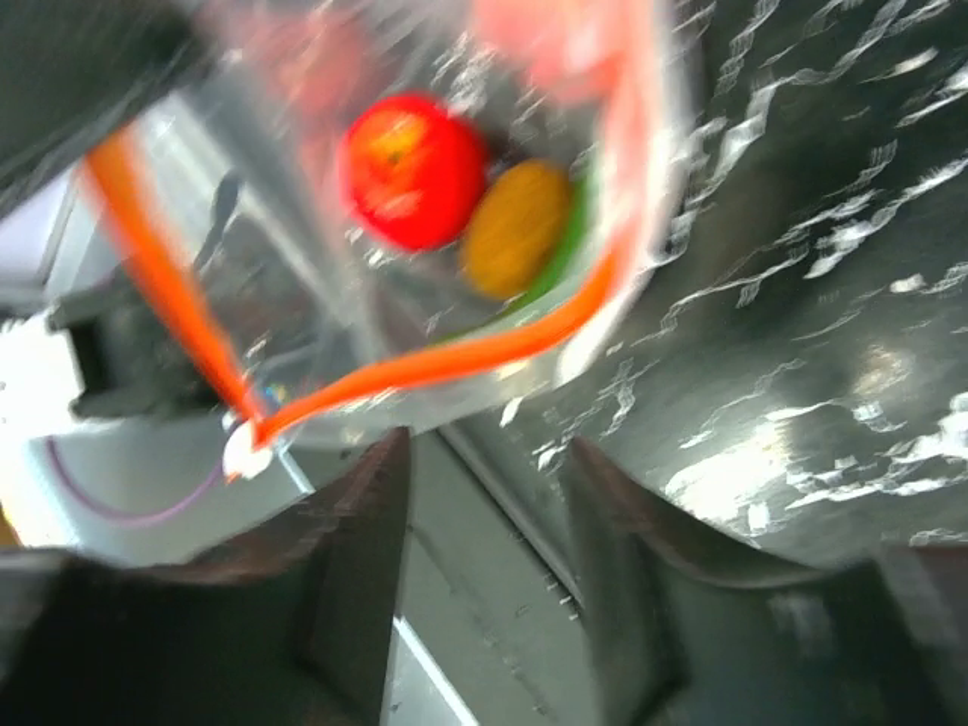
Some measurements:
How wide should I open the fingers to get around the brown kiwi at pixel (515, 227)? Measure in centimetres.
4.4 cm
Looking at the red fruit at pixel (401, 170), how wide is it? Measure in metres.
0.077 m
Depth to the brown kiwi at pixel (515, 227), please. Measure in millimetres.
287 mm
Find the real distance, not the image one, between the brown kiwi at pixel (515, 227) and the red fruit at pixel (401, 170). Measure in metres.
0.065 m
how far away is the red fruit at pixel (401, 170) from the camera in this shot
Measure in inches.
11.6 in
